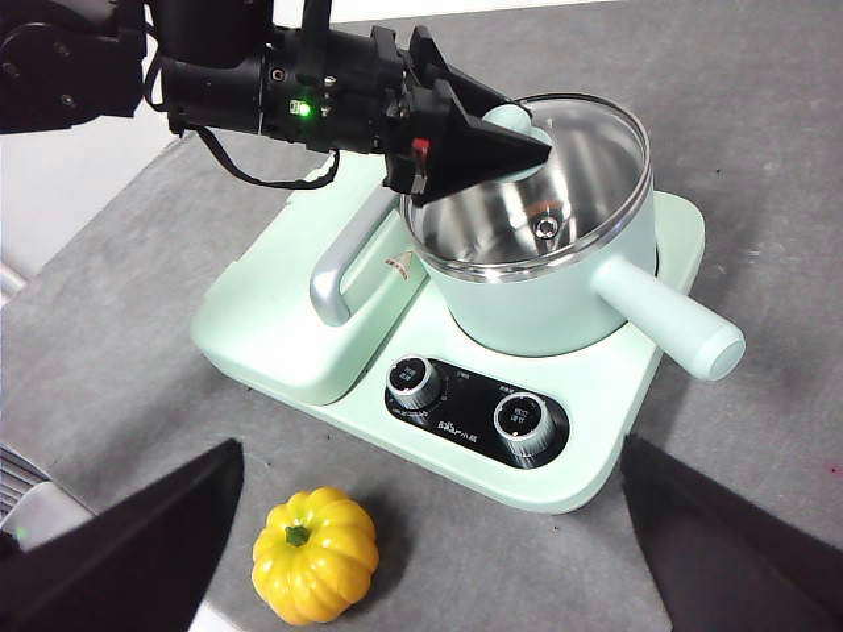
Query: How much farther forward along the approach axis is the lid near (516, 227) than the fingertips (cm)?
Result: 28.8 cm
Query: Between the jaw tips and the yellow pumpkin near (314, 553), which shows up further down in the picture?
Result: the yellow pumpkin near (314, 553)
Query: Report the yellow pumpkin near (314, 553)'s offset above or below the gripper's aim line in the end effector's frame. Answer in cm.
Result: down by 19.7 cm
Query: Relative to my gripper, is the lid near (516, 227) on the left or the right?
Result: right
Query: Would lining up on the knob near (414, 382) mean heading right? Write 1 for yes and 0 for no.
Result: 0
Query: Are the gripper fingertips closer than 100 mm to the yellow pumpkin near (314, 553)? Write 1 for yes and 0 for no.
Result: 0
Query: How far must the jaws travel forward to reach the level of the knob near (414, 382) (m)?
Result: 0.247 m
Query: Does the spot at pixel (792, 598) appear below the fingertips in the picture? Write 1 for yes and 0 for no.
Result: 1
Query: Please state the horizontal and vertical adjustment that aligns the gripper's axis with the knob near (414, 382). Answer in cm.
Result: left by 1.2 cm, down by 11.3 cm
